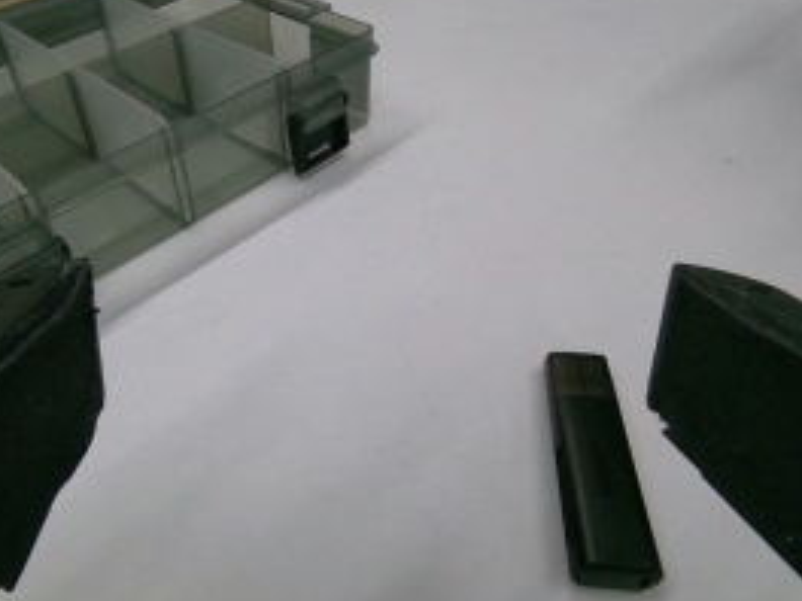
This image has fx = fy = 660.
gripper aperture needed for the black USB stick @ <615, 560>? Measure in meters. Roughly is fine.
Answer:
It measures about 0.02 meters.
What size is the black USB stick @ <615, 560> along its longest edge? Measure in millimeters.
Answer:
61 millimeters end to end.
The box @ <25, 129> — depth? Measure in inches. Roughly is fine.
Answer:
Estimated at 11 inches.
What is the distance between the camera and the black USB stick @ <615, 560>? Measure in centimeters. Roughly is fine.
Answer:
It's roughly 14 centimeters from the lens.
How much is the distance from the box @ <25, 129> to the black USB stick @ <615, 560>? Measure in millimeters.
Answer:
It's about 275 millimeters.
